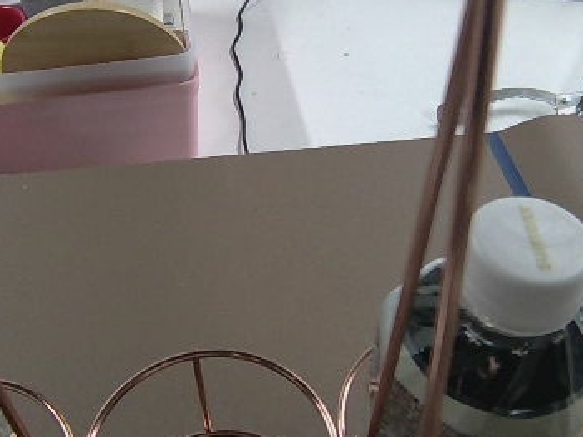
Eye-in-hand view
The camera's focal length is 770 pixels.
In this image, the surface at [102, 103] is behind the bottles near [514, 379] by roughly 42.2 centimetres.
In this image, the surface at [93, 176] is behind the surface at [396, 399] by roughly 32.0 centimetres.
